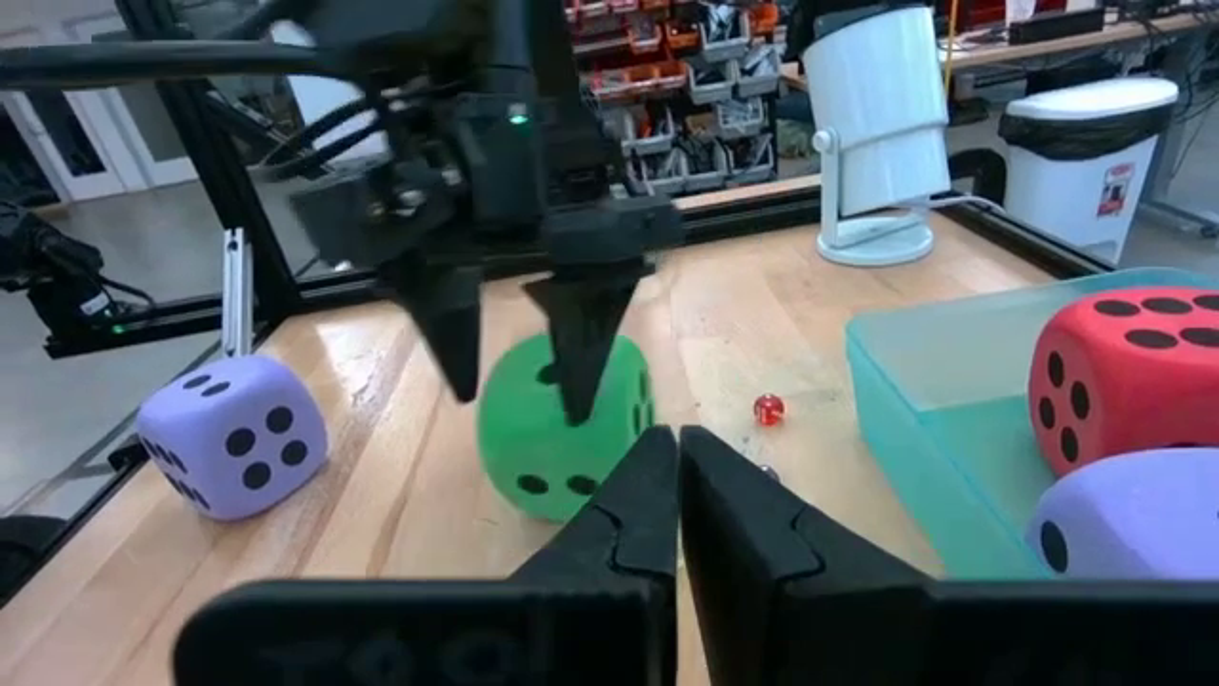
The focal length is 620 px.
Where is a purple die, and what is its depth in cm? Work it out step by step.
Pixel: (231, 427)
Endpoints: (197, 371), (277, 500)
Apparent size = √((277 − 197)² + (500 − 371)²) = 152 px
True size ≈ 9.7 cm
Depth = focal length × true size / apparent size = 620 × 9.7 / 152 = 39.6 cm
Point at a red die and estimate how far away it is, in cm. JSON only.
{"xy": [1124, 374], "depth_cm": 24.5}
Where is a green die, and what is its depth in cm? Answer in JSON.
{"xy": [547, 458], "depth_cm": 31.2}
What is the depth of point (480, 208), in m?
0.254
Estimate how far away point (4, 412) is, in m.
2.450
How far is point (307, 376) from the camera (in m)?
0.558
